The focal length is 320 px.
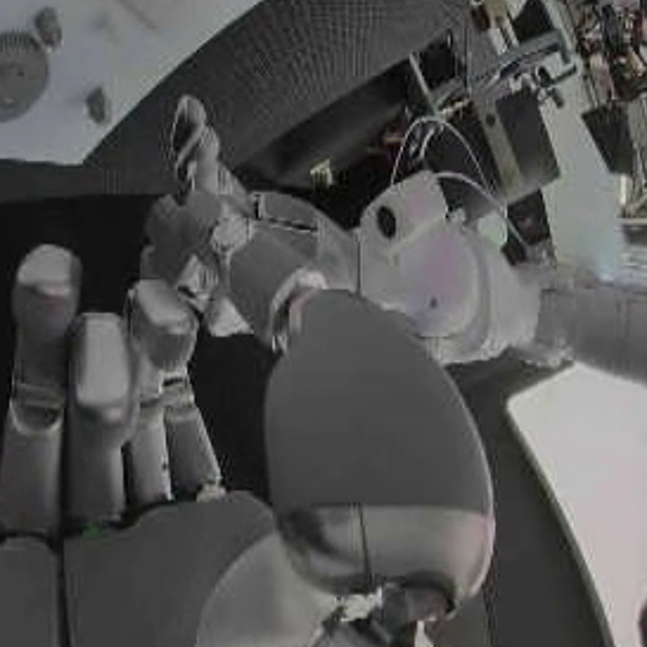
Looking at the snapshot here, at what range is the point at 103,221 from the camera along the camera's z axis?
67.9cm

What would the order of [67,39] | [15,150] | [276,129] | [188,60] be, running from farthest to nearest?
[276,129] → [188,60] → [15,150] → [67,39]

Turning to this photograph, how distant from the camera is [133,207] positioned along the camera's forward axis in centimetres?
81.1

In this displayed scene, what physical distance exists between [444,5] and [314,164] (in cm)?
109.0

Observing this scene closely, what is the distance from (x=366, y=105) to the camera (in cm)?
123.0

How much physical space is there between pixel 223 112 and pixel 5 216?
48.7 cm

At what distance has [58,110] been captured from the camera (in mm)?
174

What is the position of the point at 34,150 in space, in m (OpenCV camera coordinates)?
(-0.252, -0.130, 0.189)

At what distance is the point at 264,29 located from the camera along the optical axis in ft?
0.91

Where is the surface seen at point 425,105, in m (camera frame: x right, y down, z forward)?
(0.430, -0.655, 1.136)

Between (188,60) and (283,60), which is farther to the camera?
(283,60)

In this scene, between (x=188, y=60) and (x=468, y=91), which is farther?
(x=468, y=91)

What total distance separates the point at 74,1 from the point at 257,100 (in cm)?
34.9

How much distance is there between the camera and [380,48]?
1.604 feet

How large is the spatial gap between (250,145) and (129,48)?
0.46 m

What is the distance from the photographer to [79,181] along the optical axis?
29.9 cm

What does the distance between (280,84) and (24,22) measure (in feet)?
1.24

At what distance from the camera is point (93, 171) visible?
0.31 metres

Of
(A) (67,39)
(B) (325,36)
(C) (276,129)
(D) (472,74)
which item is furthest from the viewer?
(D) (472,74)

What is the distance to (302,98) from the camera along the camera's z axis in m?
0.53

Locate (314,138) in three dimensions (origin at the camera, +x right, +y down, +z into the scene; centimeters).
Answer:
(-1.6, -65.5, 135.0)

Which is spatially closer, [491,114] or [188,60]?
[188,60]

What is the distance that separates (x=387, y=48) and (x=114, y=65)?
1.588 ft
